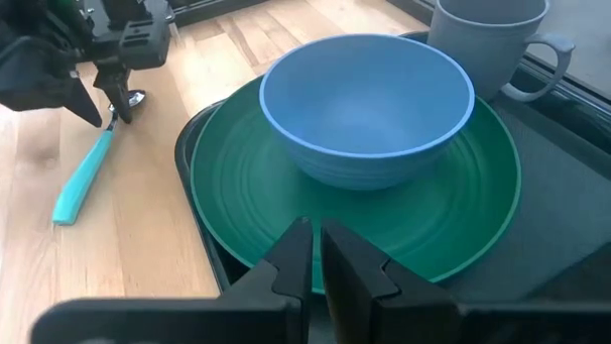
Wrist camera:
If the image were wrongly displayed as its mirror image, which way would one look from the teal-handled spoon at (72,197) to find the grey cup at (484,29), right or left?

left

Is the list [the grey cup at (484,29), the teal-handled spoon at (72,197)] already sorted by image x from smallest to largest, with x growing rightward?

no

